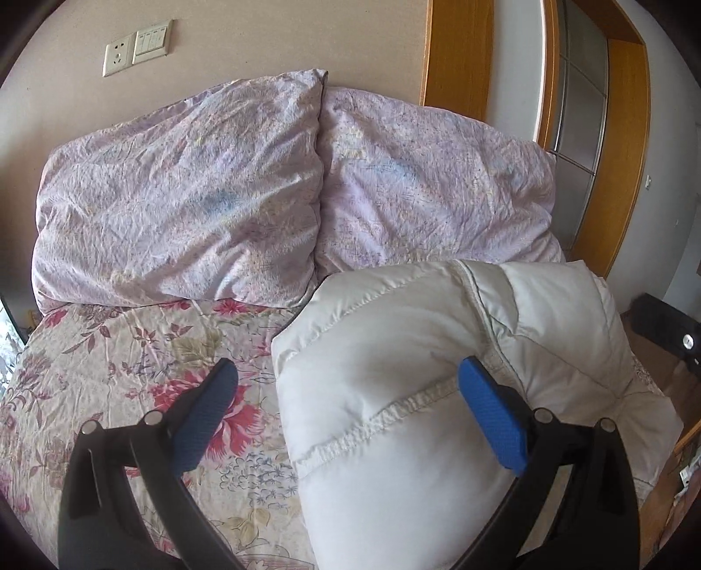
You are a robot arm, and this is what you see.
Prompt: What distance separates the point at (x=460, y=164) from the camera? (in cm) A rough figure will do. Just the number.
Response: 38

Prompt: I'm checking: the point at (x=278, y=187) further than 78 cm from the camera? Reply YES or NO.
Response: NO

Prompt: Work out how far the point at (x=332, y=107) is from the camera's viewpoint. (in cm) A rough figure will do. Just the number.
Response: 36

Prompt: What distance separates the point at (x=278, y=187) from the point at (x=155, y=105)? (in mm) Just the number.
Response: 354

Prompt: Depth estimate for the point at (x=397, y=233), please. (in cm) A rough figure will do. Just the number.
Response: 40

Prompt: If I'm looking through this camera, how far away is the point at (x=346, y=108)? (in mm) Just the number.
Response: 367

